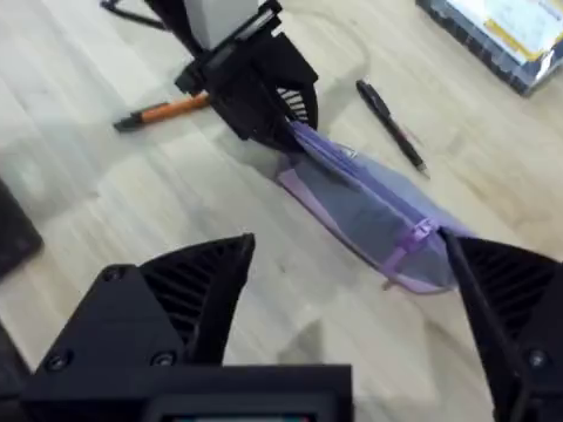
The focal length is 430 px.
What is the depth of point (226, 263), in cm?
15.9
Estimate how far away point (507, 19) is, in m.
0.510
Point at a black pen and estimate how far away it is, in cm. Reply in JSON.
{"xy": [371, 97], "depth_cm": 50.1}
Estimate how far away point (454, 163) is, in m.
0.485
